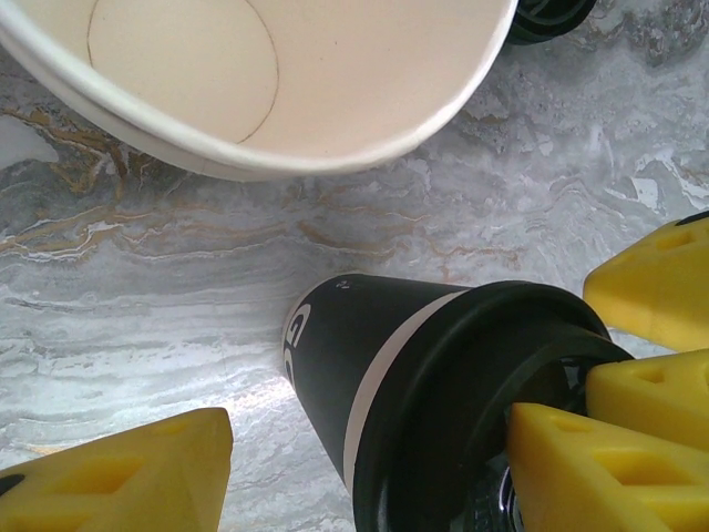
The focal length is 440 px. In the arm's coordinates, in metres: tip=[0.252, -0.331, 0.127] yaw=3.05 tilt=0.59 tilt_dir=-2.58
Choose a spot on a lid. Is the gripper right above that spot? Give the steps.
Lid: pixel (465, 399)
Spot straight below the gripper: (366, 430)
Gap right in the picture ≈ 0.018 m
Gap up in the picture ≈ 0.007 m
Picture right, in the arm's axes = (cos(yaw), sin(yaw)) = (cos(3.05), sin(3.05)) = (-0.996, 0.091)
Picture up, in the arm's axes = (-sin(yaw), cos(yaw)) = (-0.091, -0.996)
Move = gap right × picture right + gap up × picture up = 0.018 × (-0.996, 0.091) + 0.007 × (-0.091, -0.996) = (-0.019, -0.005) m
Goal = tip + move = (0.252, -0.331) + (-0.019, -0.005) = (0.233, -0.336) m
Distance to move = √((-0.019)² + (-0.005)²) = 0.01965 m
Lined up (within 0.02 m)? 0.01965 < 0.02, so yes
